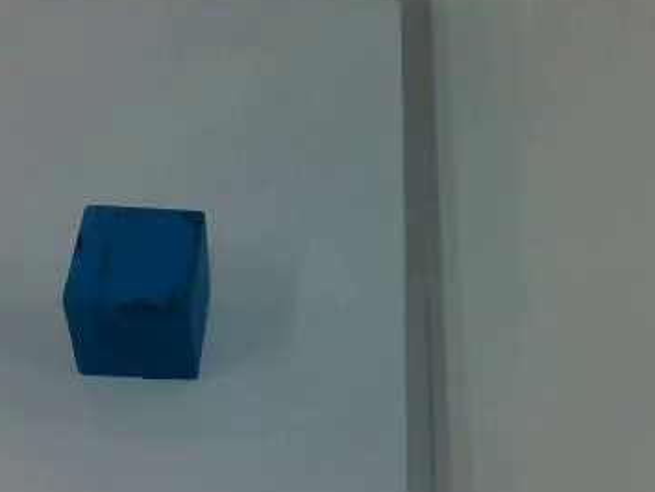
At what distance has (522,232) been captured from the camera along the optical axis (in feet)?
1.728

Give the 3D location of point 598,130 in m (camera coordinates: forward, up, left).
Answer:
(0.575, 0.058, -0.136)

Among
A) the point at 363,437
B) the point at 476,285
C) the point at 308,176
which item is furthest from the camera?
the point at 308,176

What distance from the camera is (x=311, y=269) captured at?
502 millimetres

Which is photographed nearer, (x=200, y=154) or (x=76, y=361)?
(x=76, y=361)

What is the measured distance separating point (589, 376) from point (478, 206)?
0.350 ft

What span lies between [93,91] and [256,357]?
192 millimetres

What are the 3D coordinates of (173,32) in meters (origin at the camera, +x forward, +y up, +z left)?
(0.617, 0.115, 0.083)

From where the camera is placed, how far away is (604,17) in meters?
0.639

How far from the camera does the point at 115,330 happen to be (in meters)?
0.436

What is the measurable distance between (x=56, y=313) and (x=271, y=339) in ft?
0.308

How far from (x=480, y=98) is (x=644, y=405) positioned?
0.199 m

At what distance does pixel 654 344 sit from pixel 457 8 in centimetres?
24.8

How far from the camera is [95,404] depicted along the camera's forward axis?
45.3 centimetres

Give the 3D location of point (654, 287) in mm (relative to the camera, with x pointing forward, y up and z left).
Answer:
(504, -19, -145)

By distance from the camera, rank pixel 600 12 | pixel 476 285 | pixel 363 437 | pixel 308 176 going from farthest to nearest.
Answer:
pixel 600 12 > pixel 308 176 > pixel 476 285 > pixel 363 437

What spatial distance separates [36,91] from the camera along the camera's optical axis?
58.4cm

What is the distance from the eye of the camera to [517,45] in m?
0.622

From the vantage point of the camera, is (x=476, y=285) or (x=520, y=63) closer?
(x=476, y=285)

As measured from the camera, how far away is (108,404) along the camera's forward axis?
45.3 centimetres

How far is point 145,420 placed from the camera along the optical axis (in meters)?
0.448

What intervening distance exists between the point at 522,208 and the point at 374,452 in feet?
0.519

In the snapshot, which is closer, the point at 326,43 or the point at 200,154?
the point at 200,154
